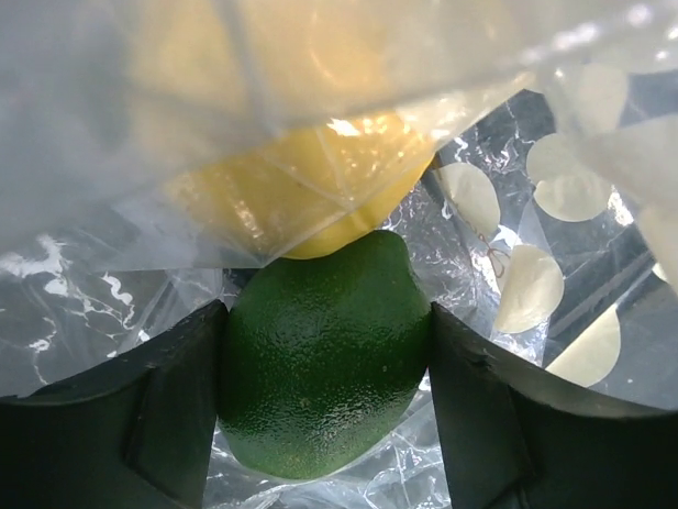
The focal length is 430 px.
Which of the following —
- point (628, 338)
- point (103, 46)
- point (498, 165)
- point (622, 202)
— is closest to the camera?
point (103, 46)

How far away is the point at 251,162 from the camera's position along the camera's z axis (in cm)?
11.8

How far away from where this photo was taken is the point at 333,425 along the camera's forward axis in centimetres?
11.6

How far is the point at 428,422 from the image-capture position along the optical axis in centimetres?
21.5

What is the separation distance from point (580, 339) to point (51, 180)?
0.784ft

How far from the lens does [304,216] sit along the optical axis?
12.0 centimetres

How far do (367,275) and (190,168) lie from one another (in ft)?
0.202

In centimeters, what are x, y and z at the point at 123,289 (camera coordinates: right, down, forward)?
(-7.9, 1.3, 15.6)

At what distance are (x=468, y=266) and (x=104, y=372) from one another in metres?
0.144

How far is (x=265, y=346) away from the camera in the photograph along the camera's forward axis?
11.7cm

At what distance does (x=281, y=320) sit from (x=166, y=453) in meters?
0.044

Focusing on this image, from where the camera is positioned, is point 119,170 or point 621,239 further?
point 621,239

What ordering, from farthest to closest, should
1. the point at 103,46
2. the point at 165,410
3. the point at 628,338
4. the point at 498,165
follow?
the point at 628,338 → the point at 498,165 → the point at 103,46 → the point at 165,410

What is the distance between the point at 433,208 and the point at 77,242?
0.423 ft

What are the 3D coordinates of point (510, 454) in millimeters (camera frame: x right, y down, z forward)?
(30, 35, 74)

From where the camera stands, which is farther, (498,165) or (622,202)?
(622,202)

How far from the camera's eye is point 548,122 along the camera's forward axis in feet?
0.531

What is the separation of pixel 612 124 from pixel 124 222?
18.7cm

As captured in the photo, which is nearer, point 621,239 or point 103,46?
point 103,46

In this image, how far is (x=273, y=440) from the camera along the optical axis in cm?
11.6

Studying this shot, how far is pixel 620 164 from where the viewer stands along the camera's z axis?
0.177 meters

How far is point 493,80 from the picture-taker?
0.481 ft

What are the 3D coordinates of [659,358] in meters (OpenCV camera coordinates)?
(0.176, 0.057, 0.233)
